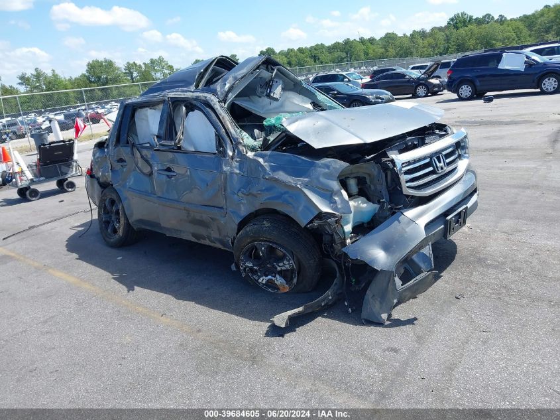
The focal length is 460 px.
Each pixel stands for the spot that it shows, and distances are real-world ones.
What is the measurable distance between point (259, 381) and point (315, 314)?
944 mm

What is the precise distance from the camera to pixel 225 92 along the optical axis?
484 centimetres

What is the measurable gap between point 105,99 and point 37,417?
24.5 meters

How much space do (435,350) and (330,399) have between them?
89cm

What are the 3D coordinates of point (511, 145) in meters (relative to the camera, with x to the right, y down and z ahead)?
(4.82, -1.34, 9.58)

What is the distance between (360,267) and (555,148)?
6326 mm

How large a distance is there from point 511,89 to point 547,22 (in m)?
60.5

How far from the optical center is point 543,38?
66938mm

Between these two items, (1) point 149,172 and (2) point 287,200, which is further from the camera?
(1) point 149,172

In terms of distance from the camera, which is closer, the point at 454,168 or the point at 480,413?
the point at 480,413

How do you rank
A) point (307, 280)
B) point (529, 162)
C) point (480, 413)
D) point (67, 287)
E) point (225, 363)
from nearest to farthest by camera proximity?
point (480, 413)
point (225, 363)
point (307, 280)
point (67, 287)
point (529, 162)

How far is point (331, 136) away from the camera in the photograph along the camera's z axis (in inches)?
156

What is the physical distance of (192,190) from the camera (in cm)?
476

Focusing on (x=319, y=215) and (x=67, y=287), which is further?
(x=67, y=287)

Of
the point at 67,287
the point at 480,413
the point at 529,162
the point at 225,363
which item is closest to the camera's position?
the point at 480,413

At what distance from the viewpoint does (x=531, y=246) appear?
15.8 feet

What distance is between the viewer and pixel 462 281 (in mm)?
4250

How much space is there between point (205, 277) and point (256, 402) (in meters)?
2.20

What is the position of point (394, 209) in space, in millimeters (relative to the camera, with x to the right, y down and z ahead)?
(983, -6, 3955)

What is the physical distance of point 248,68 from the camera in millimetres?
5289

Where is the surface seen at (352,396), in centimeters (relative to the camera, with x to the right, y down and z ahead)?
(47, 119, 295)

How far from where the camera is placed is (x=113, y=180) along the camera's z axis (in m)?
5.91

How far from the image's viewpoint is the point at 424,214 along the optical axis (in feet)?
12.9
